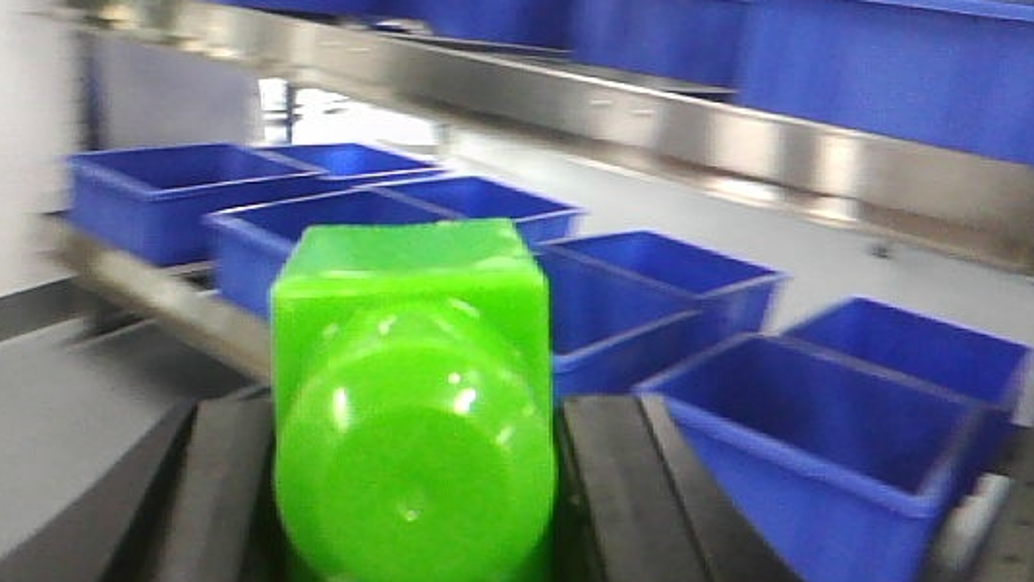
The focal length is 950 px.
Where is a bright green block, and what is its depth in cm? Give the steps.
Position in the image: (414, 424)
Endpoints: (275, 460), (555, 456)
Size in pixels = sqrt((555 - 275)^2 + (460 - 456)^2) = 280 px
True size ≈ 2.8 cm
Distance = focal length * true size / size in pixels = 950 * 2.8 / 280 = 9.5 cm
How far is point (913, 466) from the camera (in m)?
1.49
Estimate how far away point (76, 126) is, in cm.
215.3
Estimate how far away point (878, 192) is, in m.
1.00
